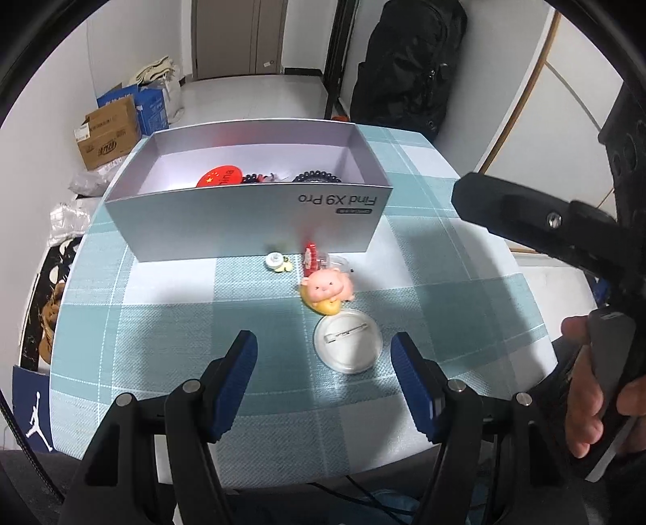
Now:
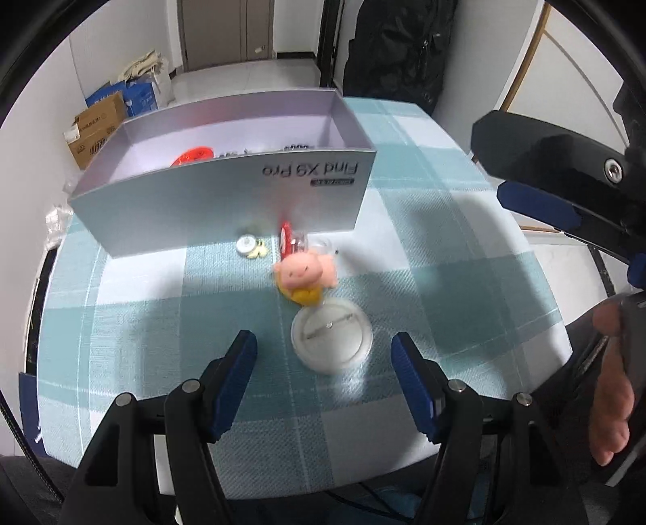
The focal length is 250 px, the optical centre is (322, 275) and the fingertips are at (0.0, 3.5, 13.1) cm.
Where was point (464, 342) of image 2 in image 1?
[459, 351]
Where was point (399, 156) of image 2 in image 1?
[405, 184]
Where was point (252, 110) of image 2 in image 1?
[275, 136]
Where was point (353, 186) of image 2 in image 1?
[370, 215]
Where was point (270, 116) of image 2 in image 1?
[293, 143]
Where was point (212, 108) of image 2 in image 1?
[238, 130]
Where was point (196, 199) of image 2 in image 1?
[231, 217]
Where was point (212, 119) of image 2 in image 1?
[238, 140]
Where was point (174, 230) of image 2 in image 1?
[204, 241]
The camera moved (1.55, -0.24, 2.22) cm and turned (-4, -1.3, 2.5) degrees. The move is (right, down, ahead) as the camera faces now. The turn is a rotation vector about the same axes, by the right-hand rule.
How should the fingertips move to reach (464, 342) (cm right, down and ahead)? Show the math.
Same point in image 1: (459, 351)
Lens distortion: too large to triangulate
Depth ≈ 12.9 cm
Right of the camera ≈ 8.6 cm
Down from the camera ≈ 4.0 cm
Offset = (right, down, depth) - fingertips = (8.6, 4.0, 12.9) - (0.0, 3.5, 13.1) = (8.6, 0.5, -0.2) cm
Would closing now pinch that exact spot? no
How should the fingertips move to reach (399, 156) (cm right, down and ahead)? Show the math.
Same point in image 1: (405, 184)
Lens distortion: too large to triangulate
Depth ≈ 21.4 cm
Right of the camera ≈ 7.5 cm
Down from the camera ≈ -11.6 cm
Offset = (right, down, depth) - fingertips = (7.5, -11.6, 21.4) - (0.0, 3.5, 13.1) = (7.5, -15.1, 8.3) cm
Would closing now pinch that exact spot? no
